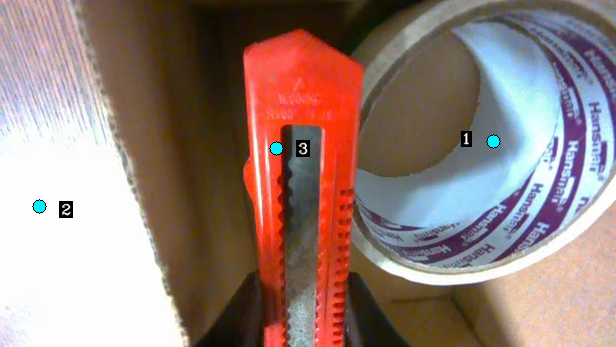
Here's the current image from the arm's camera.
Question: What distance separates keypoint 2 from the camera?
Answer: about 169 mm

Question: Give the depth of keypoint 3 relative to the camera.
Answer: about 66 mm

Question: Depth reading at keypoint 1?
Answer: about 144 mm

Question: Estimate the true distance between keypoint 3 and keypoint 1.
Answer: about 122 mm

